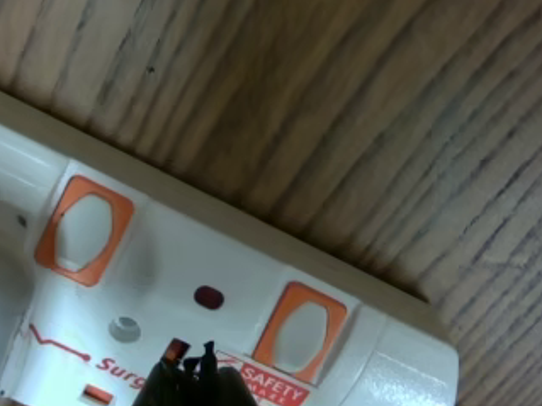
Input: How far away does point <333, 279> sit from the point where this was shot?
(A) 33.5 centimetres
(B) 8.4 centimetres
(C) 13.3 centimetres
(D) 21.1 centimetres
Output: C
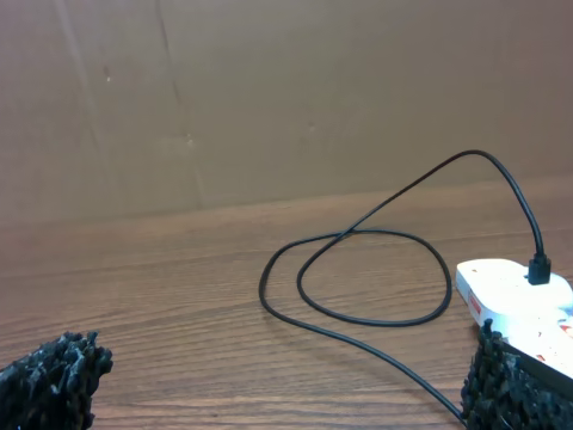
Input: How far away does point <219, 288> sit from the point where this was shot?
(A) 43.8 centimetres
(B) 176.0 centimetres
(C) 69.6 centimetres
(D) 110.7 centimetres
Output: A
